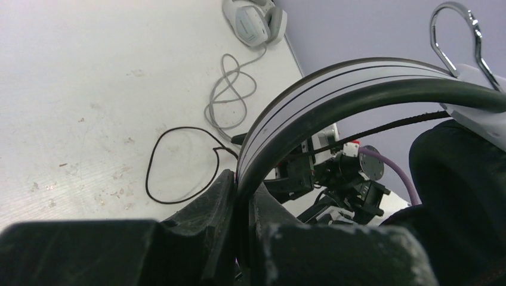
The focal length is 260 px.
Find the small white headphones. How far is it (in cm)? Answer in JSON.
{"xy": [259, 29], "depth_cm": 70.6}
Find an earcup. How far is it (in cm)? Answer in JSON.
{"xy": [457, 163], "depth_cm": 12.2}
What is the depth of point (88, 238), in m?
0.033
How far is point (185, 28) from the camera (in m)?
0.675
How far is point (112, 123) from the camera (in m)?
0.532
